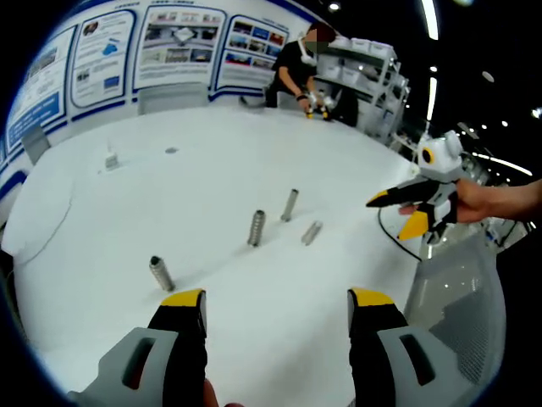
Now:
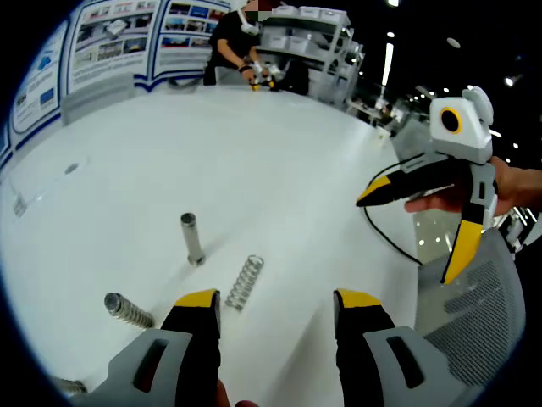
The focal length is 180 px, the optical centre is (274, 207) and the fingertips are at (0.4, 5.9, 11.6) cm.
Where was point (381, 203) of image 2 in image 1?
[380, 206]
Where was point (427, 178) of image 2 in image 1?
[413, 193]
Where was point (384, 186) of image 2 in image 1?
[384, 196]
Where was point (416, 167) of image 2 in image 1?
[406, 185]
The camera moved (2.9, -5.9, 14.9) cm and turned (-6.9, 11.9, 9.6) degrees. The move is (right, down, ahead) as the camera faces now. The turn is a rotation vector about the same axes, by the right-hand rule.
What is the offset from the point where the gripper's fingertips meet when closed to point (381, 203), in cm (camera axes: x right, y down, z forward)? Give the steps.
Same point in image 1: (380, 206)
Lens distortion: too large to triangulate
Depth by eye ≈ 17.5 cm
Right of the camera ≈ 11.9 cm
Down from the camera ≈ -0.4 cm
From the fingertips = (right, down, depth) − fingertips = (11.9, -0.4, 17.5) − (0.4, 5.9, 11.6) = (11.5, -6.3, 5.9) cm
Between the fingers? no
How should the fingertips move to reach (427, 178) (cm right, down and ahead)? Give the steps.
Same point in image 1: (413, 193)
Lens distortion: too large to triangulate
Depth by eye ≈ 14.1 cm
Right of the camera ≈ 16.6 cm
Down from the camera ≈ -3.2 cm
From the fingertips = (right, down, depth) − fingertips = (16.6, -3.2, 14.1) − (0.4, 5.9, 11.6) = (16.2, -9.1, 2.5) cm
Between the fingers? no
